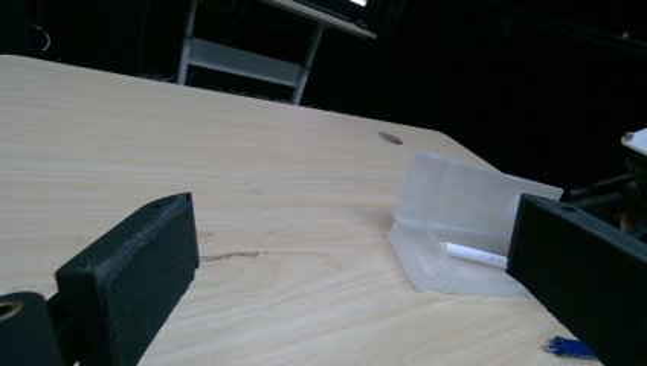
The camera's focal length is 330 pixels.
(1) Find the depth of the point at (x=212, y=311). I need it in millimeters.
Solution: The point at (x=212, y=311) sits about 201 mm away.
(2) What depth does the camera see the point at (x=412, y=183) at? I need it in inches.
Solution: It's 13 in away.
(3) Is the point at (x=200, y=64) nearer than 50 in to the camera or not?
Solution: nope
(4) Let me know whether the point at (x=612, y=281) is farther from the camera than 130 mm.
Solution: nope
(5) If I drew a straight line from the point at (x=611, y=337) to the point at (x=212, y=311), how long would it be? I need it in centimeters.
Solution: Somewhere around 19 cm.
